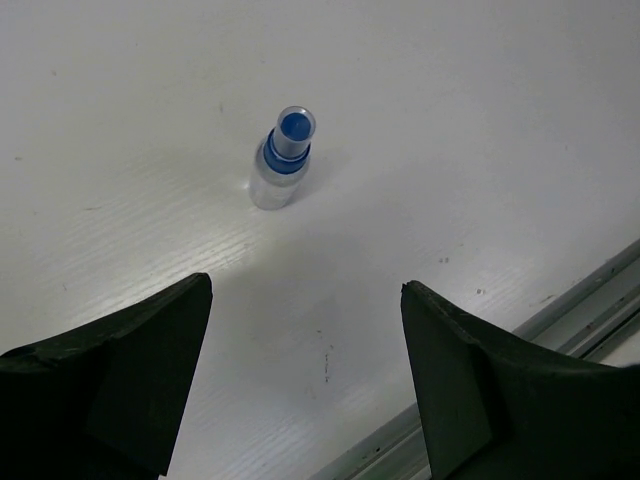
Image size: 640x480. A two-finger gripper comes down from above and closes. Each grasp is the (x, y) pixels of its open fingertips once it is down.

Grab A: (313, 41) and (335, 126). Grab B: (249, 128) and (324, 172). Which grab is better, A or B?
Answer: B

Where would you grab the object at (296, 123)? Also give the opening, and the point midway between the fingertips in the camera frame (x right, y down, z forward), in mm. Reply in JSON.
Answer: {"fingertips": [[243, 138], [323, 173]], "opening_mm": 44, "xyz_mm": [-18, -44, 200]}

